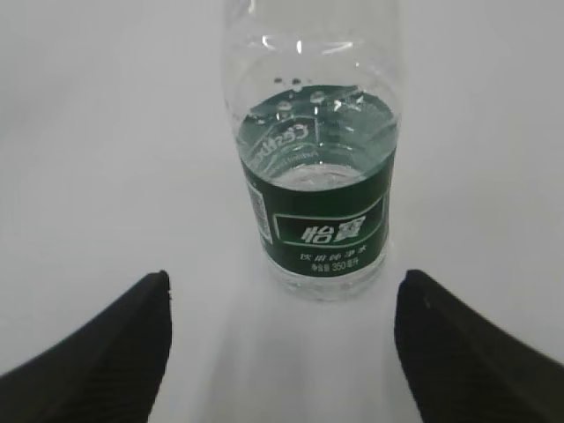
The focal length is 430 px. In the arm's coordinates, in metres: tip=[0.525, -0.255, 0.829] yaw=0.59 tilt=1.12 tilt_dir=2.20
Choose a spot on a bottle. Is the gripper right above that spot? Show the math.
Bottle: pixel (312, 66)
Where the gripper would land: (290, 373)
Offset right in the image ≈ 0.023 m
Offset up in the image ≈ 0.239 m
Image right, in the arm's axes = (cos(yaw), sin(yaw)) = (cos(0.59), sin(0.59)) = (0.831, 0.556)
Image up, in the arm's axes = (-sin(yaw), cos(yaw)) = (-0.556, 0.831)
Move = offset right × image right + offset up × image up = 0.023 × (0.831, 0.556) + 0.239 × (-0.556, 0.831) = (-0.114, 0.211) m
Goal = tip + move = (0.525, -0.255) + (-0.114, 0.211) = (0.411, -0.044) m
Length of the move = √((-0.114)² + 0.211²) = 0.240 m
Lined up (within 0.02 m)? 0.240 ≥ 0.02, so no
